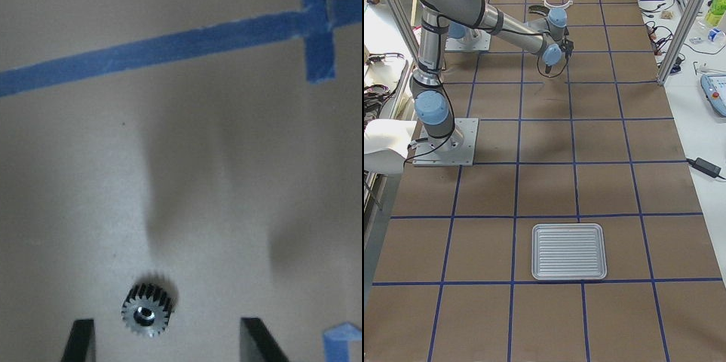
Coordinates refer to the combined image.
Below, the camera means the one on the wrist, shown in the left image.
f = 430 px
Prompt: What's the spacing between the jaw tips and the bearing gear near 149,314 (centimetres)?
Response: 3.5 centimetres

